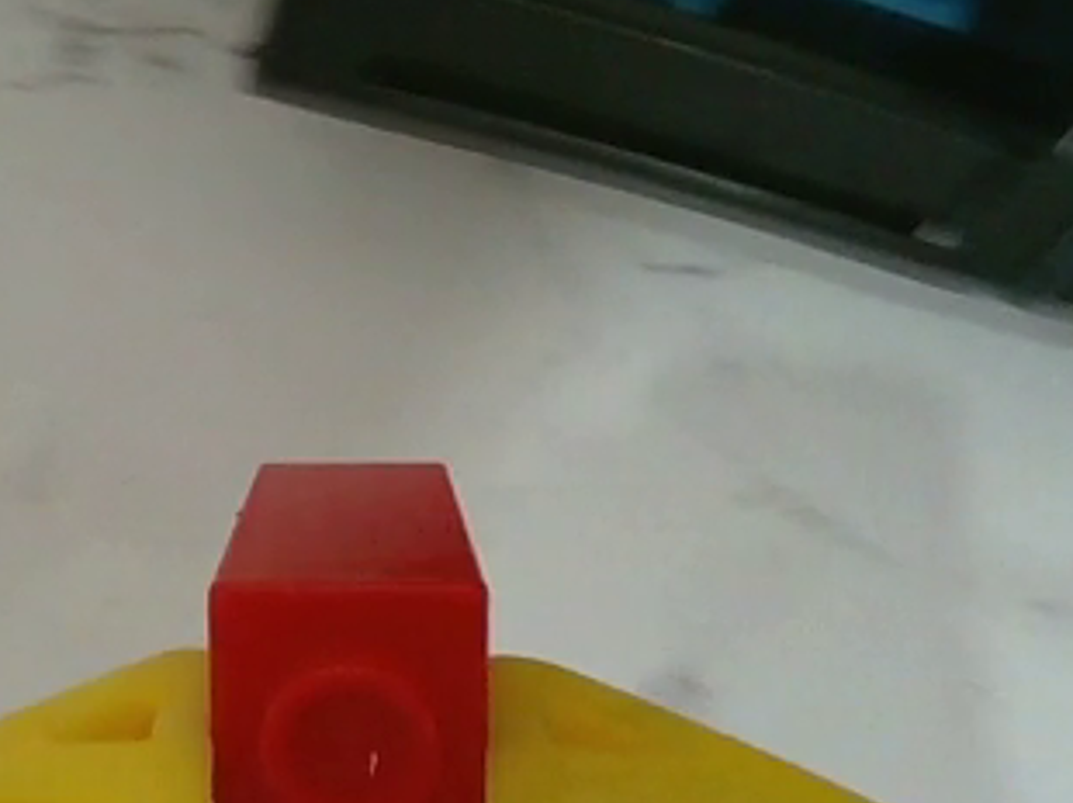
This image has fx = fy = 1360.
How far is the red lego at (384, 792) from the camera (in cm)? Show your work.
Real size ≈ 1.4 cm
Edge pixels: (216, 792), (482, 792)
Size in pixels = 482 − 216 = 266 px
Distance = focal length × real size ÷ size in pixels = 1360 × 1.4 ÷ 266 = 7.2 cm
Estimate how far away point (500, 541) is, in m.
0.217
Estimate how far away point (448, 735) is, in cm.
7.2
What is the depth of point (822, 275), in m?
0.231
